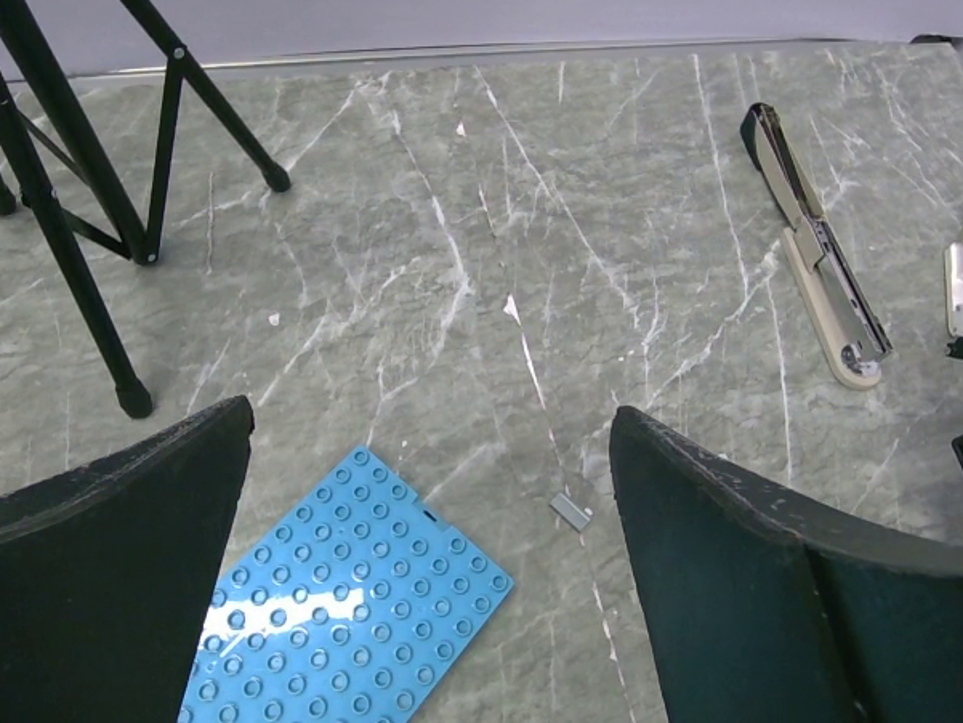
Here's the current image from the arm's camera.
distance, fingertips to the blue studded plate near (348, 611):
25 cm.
left or right from the jaws to the tripod:
Left.
the tripod ahead of fingertips along the gripper's pointing direction:
26 cm.
